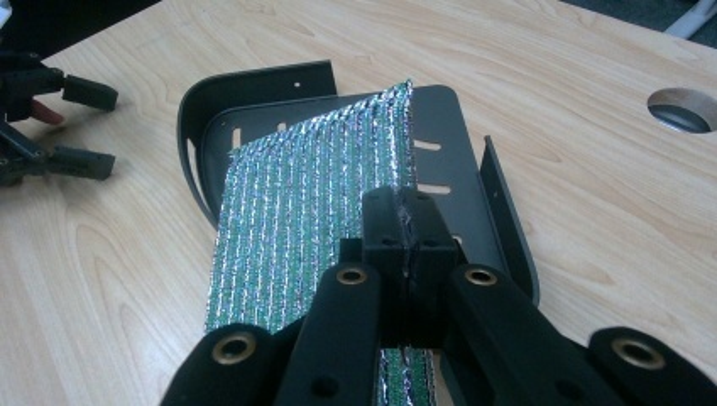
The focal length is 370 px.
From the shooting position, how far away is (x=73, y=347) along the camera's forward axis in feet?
0.752

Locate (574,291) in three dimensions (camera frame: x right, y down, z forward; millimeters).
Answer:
(126, 52, 213)

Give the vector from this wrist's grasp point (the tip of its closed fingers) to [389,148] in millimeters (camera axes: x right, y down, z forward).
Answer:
(3, -27, 28)

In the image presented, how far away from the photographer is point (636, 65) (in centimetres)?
31.2

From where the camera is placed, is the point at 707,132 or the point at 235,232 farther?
the point at 707,132

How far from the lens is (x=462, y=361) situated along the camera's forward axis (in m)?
0.070

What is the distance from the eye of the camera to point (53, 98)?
1.248ft

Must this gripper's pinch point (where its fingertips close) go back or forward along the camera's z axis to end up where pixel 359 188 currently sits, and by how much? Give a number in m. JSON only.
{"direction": "forward", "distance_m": 0.029}

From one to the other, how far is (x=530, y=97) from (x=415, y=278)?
0.282 meters

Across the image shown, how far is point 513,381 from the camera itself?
4.9cm

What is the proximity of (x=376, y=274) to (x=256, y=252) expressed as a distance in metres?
0.096

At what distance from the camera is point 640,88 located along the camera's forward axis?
0.297 meters

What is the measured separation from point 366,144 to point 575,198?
0.574ft

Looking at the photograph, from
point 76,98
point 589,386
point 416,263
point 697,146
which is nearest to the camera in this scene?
point 589,386

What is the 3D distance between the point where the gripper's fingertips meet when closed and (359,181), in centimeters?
3.5

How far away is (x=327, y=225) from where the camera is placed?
14.3cm

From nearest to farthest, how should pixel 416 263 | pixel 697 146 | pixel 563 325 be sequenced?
1. pixel 416 263
2. pixel 563 325
3. pixel 697 146

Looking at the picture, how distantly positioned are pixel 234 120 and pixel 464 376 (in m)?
0.308

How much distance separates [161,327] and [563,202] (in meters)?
0.275

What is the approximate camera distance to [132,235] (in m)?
0.272

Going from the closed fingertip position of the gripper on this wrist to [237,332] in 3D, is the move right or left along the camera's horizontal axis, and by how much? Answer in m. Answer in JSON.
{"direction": "left", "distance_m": 0.029}

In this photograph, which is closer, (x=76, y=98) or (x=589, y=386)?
(x=589, y=386)

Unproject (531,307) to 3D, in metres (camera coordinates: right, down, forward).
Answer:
(0.030, 0.018, 0.063)

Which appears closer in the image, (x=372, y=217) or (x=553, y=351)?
(x=553, y=351)

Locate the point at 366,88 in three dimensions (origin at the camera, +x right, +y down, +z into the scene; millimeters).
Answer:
(7, -103, 334)

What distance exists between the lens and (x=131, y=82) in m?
0.385

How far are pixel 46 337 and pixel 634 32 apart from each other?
524 mm
